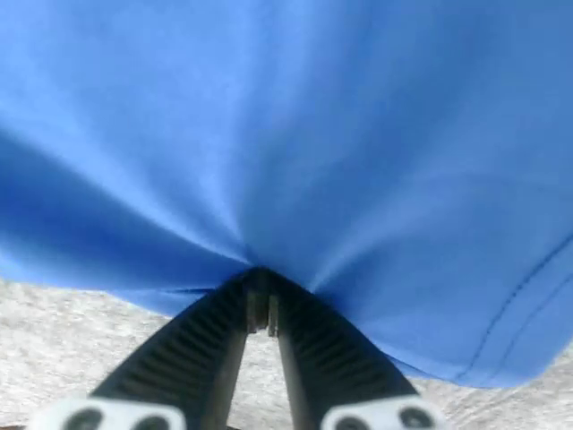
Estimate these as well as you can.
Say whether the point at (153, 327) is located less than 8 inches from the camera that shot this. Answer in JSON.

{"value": true}

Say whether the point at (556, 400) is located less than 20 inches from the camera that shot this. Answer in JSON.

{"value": true}

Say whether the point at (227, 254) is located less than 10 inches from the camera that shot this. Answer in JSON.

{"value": true}

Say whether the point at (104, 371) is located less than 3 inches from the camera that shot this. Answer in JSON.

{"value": false}

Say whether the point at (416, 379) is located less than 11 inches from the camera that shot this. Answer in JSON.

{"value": true}

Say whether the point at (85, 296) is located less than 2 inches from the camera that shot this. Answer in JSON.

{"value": false}

